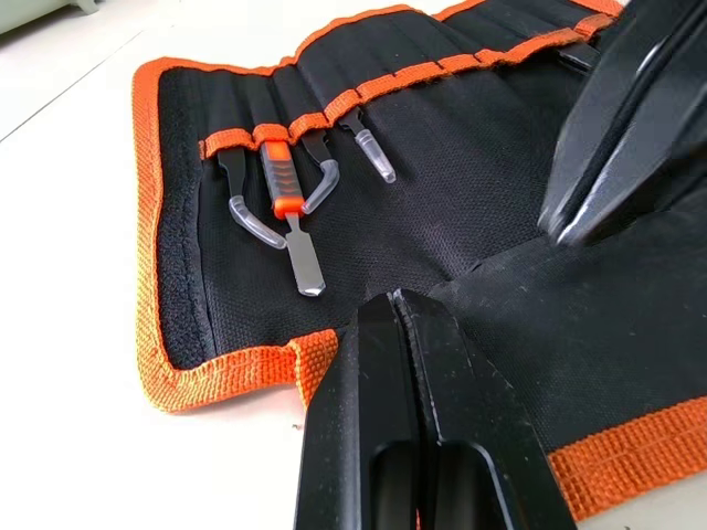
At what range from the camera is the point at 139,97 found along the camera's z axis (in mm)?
173

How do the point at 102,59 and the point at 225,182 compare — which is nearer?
the point at 225,182

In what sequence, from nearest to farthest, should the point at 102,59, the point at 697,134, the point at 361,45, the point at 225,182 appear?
1. the point at 697,134
2. the point at 225,182
3. the point at 361,45
4. the point at 102,59

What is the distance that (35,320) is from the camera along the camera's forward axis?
0.121m

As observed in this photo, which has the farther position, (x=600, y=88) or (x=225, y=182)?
(x=225, y=182)

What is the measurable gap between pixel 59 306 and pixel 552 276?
0.442ft

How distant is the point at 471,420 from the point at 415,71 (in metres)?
0.141

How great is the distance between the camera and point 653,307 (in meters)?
0.094

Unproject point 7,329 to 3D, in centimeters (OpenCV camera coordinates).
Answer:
(-9.8, 1.9, 11.9)

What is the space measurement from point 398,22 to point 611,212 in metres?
0.157

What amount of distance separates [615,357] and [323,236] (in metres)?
0.078

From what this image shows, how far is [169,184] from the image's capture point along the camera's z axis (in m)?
0.143

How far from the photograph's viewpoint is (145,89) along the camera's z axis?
176 mm

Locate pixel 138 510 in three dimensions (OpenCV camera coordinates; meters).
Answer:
(-0.044, 0.051, 0.085)

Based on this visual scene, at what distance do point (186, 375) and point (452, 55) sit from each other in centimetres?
15.0

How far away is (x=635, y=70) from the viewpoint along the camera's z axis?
0.277 ft

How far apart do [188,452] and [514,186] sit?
0.105 meters

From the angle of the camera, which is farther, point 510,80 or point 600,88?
point 510,80

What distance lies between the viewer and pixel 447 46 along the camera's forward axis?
0.175 m

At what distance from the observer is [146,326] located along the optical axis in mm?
110

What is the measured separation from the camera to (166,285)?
0.116 metres

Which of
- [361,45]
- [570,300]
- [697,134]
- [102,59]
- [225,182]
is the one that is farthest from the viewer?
[102,59]

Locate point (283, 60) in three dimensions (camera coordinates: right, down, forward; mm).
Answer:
(-34, -95, 203)
